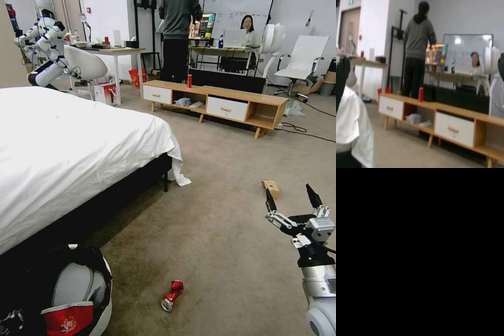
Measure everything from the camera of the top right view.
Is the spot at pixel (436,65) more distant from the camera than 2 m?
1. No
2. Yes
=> 2. Yes
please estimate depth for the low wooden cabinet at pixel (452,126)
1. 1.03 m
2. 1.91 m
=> 2. 1.91 m
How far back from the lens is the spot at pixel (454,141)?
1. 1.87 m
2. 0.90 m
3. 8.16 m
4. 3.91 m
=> 1. 1.87 m
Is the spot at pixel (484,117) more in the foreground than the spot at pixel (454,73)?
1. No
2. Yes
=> 2. Yes
